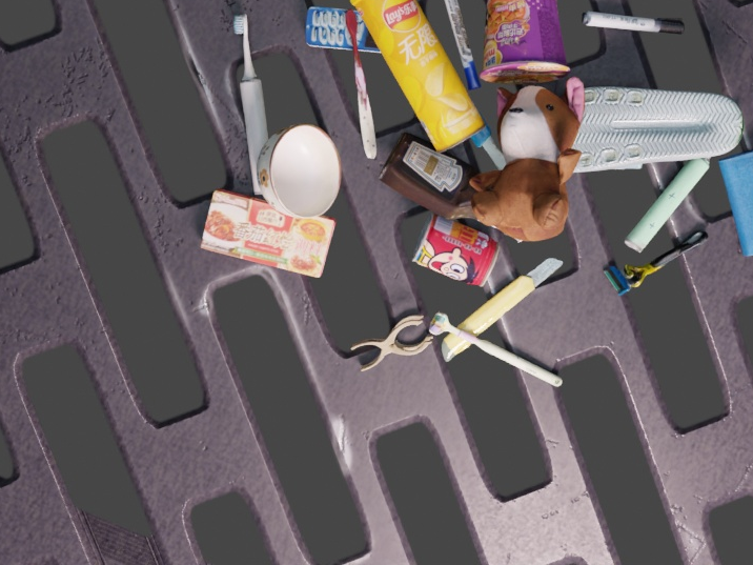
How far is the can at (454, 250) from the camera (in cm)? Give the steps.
Edges: (422, 235), (493, 266)
Real size across the line of sight ≈ 9.6 cm
Size in pixels = sqrt((493 - 422)^2 + (266 - 235)^2) = 77 px
Focal length ≈ 970 px
Distance = focal length * real size / size in pixels = 970 * 9.6 / 77 = 120.9 cm
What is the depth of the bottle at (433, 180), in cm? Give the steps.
Edges: (388, 155), (468, 200)
Real size across the line of sight ≈ 11.3 cm
Size in pixels = sqrt((468 - 388)^2 + (200 - 155)^2) = 92 px
Distance = focal length * real size / size in pixels = 970 * 11.3 / 92 = 119.1 cm
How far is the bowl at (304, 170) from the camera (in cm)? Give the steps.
Edges: (300, 124), (300, 217)
Real size across the line of sight ≈ 11.3 cm
Size in pixels = 217 - 124 = 93 px
Distance = focal length * real size / size in pixels = 970 * 11.3 / 93 = 117.9 cm
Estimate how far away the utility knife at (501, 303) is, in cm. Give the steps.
Edges: (442, 354), (554, 258)
Real size across the line of sight ≈ 18.7 cm
Size in pixels = sqrt((554 - 442)^2 + (354 - 258)^2) = 148 px
Distance = focal length * real size / size in pixels = 970 * 18.7 / 148 = 122.6 cm
